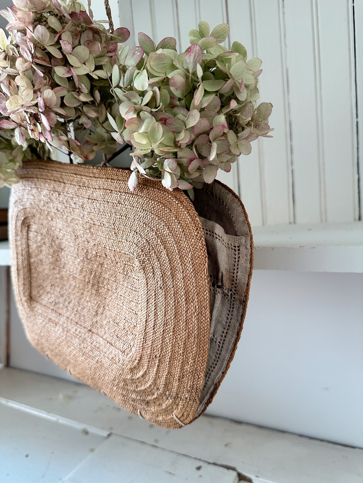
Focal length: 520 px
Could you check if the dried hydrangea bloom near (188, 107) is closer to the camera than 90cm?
Yes.

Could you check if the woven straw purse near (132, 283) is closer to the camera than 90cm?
Yes.

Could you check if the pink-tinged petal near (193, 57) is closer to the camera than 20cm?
No.

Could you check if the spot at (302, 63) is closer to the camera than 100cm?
Yes.

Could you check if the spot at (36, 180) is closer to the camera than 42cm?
No.

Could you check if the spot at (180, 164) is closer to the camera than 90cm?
Yes.

